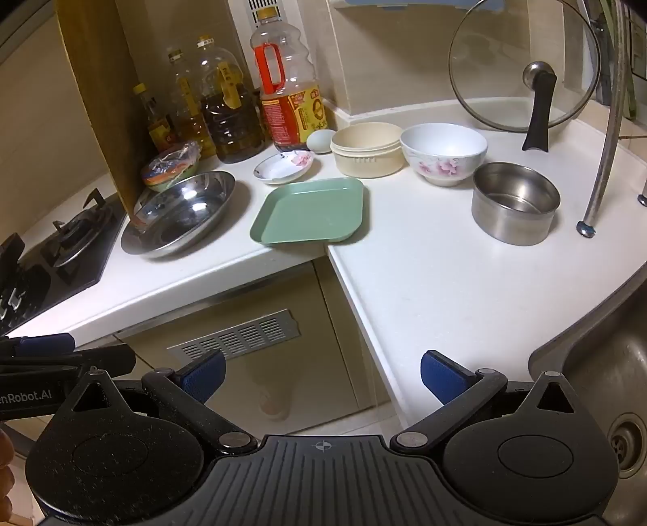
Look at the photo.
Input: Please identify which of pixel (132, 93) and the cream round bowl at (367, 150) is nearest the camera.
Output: the cream round bowl at (367, 150)
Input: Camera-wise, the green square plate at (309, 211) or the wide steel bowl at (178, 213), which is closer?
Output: the green square plate
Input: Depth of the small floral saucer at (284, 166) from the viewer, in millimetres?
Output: 510 millimeters
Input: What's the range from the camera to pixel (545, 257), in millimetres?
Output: 271 millimeters
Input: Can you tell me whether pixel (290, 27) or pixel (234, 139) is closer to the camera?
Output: pixel (290, 27)
